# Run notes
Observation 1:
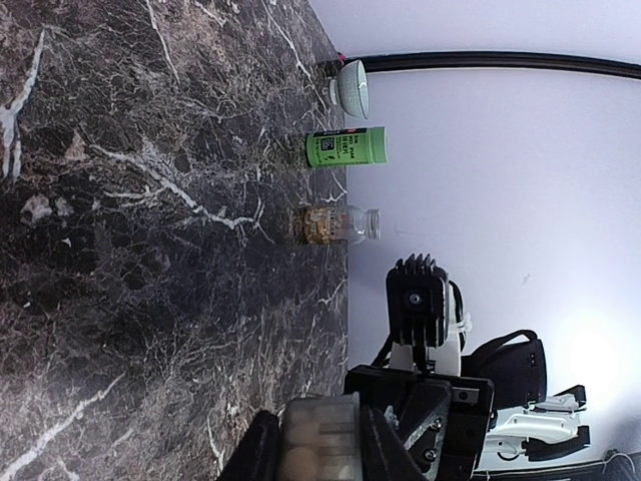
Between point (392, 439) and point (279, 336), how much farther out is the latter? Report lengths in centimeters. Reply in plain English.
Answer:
Depth-wise, point (279, 336) exceeds point (392, 439) by 29.5 centimetres.
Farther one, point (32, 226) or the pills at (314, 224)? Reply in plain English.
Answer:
Of the pair point (32, 226) and the pills at (314, 224), the one farther out is the pills at (314, 224).
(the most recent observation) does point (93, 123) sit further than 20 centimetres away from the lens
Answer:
no
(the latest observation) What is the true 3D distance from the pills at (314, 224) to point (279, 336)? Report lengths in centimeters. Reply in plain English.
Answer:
Measured point to point, the pills at (314, 224) and point (279, 336) are 14.8 centimetres apart.
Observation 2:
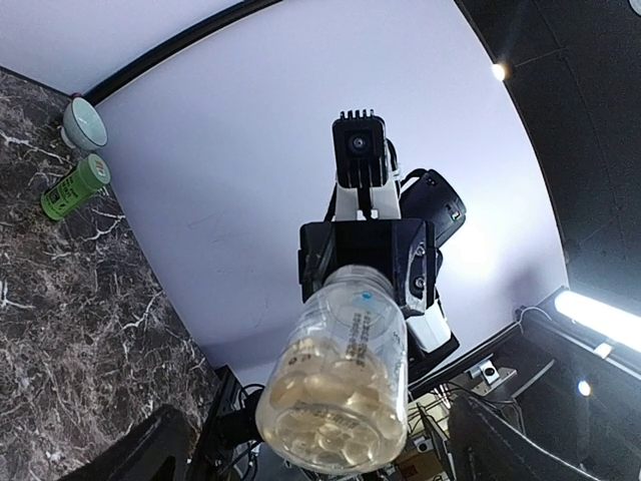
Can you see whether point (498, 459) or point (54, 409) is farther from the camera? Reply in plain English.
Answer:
Of the two, point (498, 459) and point (54, 409), the farther is point (54, 409).
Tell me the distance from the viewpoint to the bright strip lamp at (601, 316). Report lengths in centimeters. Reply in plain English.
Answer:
Seen from the camera, the bright strip lamp at (601, 316) lies at a depth of 52.2 centimetres.
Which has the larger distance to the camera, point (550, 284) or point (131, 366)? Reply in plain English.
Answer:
Ranking point (550, 284) and point (131, 366) by depth, the farther comes out as point (550, 284).
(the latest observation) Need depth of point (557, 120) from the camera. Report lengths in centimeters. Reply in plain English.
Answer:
Relative to the camera, point (557, 120) sits at a depth of 208.8 centimetres.
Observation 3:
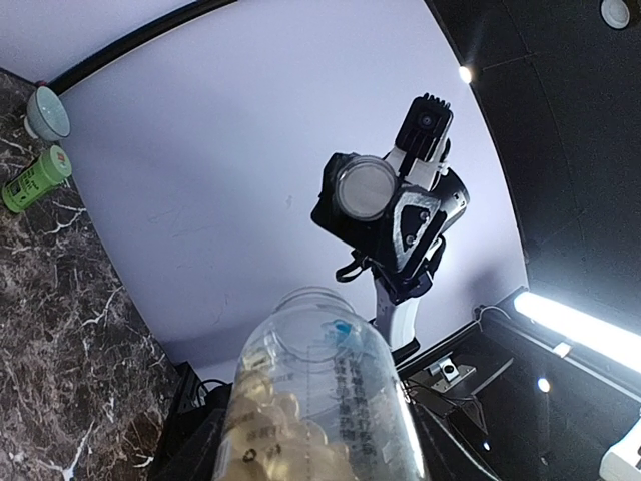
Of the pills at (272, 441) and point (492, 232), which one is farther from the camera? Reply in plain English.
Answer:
When point (492, 232) and the pills at (272, 441) are compared by camera distance, the farther is point (492, 232).
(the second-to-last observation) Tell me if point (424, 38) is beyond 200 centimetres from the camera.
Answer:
no
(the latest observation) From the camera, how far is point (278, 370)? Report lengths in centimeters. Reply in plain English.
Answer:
From where the picture was taken, point (278, 370) is about 8.1 centimetres away.
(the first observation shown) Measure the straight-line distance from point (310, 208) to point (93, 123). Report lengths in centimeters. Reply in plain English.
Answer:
Measured point to point, point (310, 208) and point (93, 123) are 32.5 centimetres apart.
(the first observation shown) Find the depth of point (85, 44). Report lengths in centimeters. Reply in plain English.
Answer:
The camera sees point (85, 44) at a depth of 12.8 centimetres.
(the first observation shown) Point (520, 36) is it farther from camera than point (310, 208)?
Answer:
yes
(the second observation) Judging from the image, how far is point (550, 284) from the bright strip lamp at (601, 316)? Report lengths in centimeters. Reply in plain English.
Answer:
The vector from point (550, 284) to the bright strip lamp at (601, 316) has a length of 28.0 centimetres.
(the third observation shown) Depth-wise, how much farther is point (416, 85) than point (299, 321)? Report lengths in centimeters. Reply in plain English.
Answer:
From the viewpoint, point (416, 85) is farther than point (299, 321) by approximately 64.6 centimetres.
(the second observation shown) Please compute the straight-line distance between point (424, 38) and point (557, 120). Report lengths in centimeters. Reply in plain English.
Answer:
distance from point (424, 38) to point (557, 120) is roughly 220.0 centimetres
